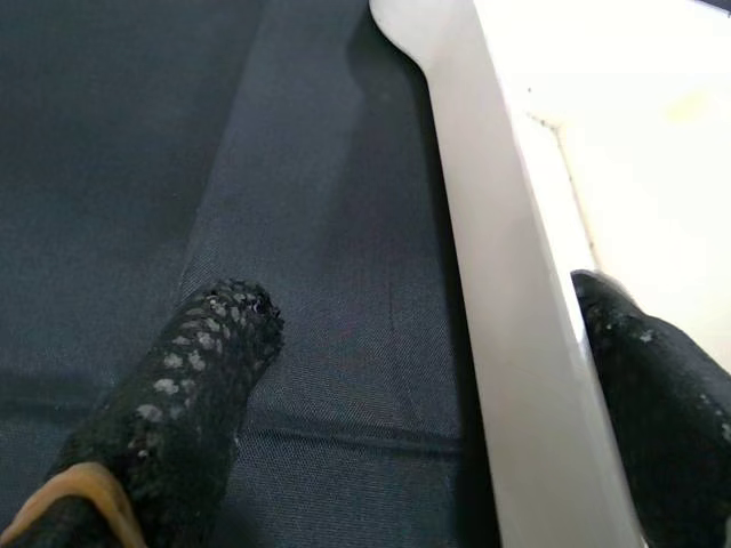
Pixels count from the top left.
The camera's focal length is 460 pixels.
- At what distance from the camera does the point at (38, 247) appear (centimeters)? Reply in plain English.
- Approximately 11.0cm.
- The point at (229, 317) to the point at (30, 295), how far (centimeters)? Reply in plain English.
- The distance is about 6.1cm.
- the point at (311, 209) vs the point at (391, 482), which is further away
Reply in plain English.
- the point at (311, 209)
